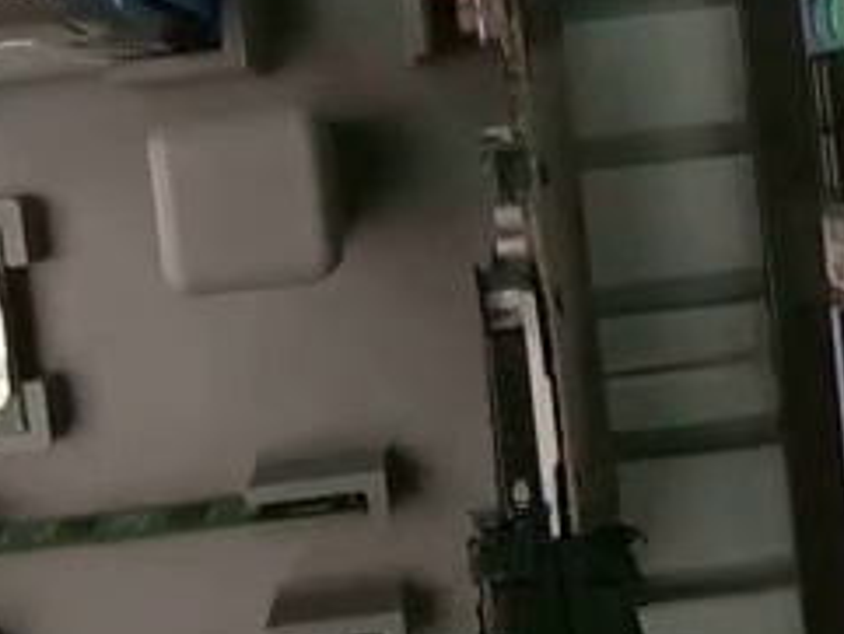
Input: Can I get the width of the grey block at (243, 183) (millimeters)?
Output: I'd estimate 29 millimeters.
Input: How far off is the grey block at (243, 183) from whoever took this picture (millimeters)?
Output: 223 millimeters.
